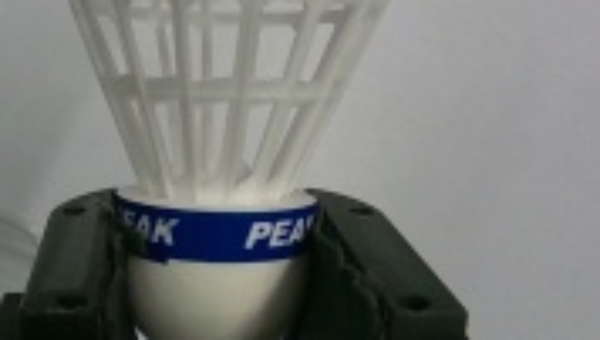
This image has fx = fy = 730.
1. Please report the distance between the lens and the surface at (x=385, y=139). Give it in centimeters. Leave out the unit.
28.0
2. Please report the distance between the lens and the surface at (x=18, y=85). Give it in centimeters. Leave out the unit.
25.3
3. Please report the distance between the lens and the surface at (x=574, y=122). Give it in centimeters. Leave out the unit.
29.7
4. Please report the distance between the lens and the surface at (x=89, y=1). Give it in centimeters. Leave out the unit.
8.3
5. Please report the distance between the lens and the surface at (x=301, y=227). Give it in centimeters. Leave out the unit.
9.8
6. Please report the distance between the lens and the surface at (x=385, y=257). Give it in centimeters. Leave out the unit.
9.1
